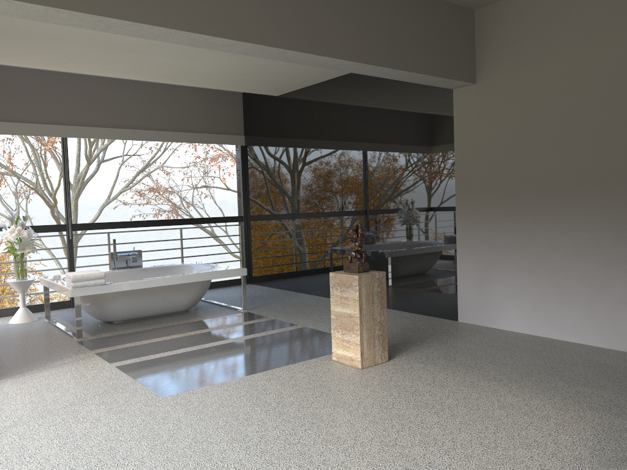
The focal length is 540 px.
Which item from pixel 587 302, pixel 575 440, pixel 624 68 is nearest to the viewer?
pixel 575 440

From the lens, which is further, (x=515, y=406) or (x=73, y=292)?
(x=73, y=292)

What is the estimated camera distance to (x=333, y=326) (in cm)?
422

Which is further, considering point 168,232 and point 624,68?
point 168,232

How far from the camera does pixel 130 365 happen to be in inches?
170

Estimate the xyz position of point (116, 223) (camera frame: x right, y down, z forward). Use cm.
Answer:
(-266, -9, 733)

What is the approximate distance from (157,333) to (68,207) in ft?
8.45

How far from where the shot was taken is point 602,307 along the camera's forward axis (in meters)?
4.34

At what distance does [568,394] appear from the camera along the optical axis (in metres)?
3.36

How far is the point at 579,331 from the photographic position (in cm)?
450

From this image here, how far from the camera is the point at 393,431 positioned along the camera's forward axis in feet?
9.55

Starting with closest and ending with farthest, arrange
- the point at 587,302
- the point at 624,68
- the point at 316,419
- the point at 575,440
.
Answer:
the point at 575,440
the point at 316,419
the point at 624,68
the point at 587,302

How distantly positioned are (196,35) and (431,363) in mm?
2840

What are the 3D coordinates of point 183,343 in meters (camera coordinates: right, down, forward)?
(-1.19, 1.04, 4.95)

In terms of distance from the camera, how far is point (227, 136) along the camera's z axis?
27.2ft

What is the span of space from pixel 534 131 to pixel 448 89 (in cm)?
105

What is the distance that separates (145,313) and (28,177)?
3605 millimetres

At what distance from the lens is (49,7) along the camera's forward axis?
286cm

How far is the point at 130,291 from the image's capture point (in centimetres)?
575

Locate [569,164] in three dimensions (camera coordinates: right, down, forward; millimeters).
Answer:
(2116, -539, 4484)

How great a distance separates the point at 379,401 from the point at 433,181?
2.87 metres

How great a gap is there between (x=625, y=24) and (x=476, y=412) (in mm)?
3114
